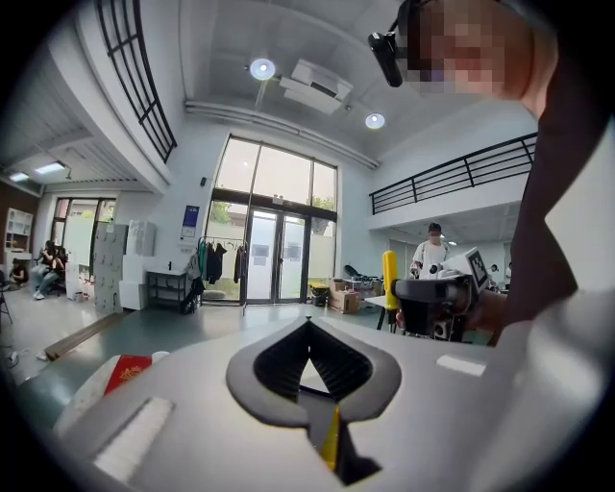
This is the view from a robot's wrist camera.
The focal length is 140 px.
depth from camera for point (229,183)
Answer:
I'd say 322.0 cm.
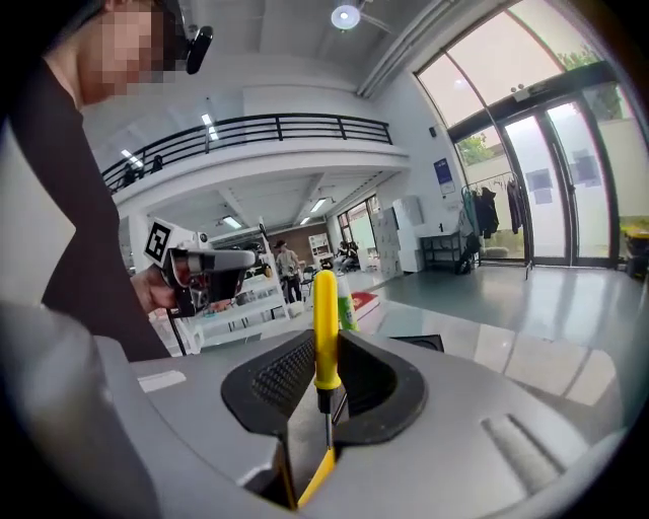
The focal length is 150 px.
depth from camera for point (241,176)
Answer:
I'd say 195.6 cm.
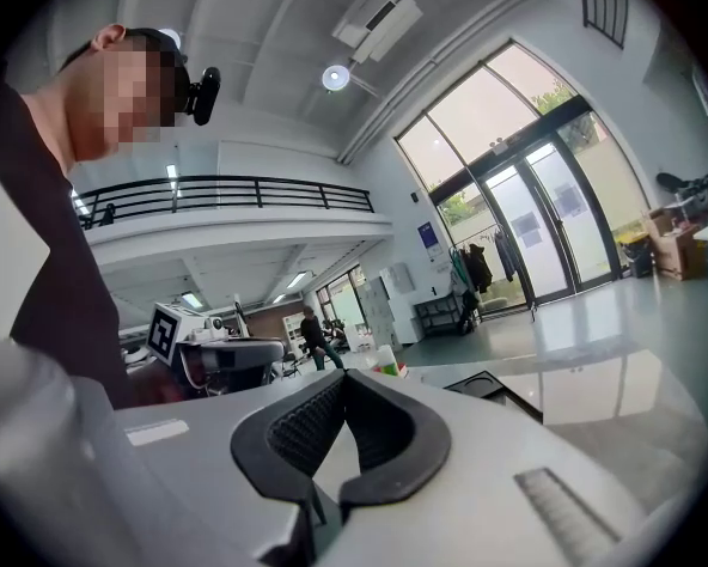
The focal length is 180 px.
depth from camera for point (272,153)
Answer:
I'd say 322.2 cm.
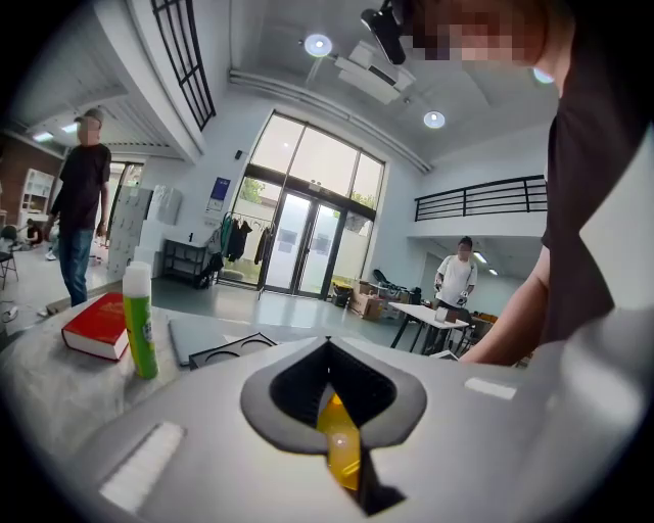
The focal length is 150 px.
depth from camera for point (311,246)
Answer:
I'd say 369.8 cm.
